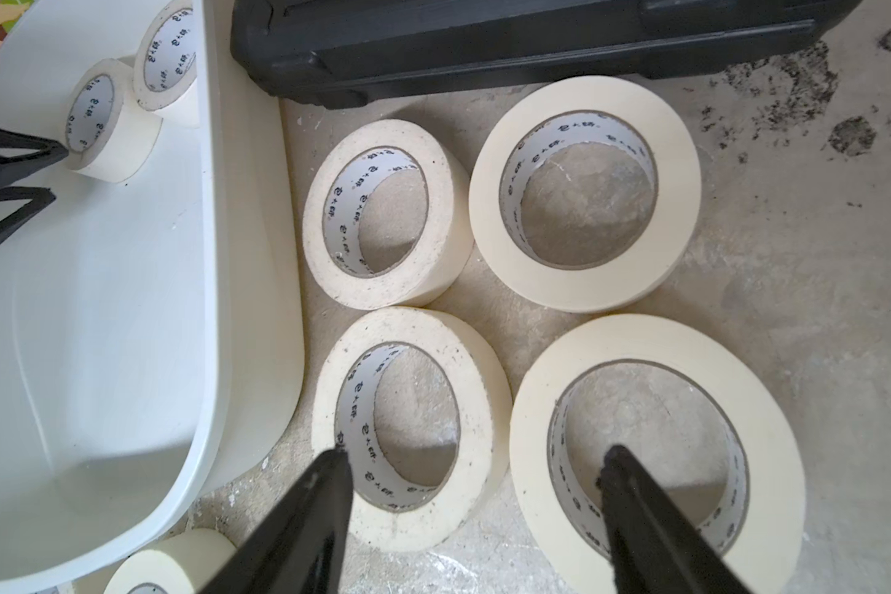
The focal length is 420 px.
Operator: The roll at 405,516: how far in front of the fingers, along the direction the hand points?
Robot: Approximately 6.9cm.
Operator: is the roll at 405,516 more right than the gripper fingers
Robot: no
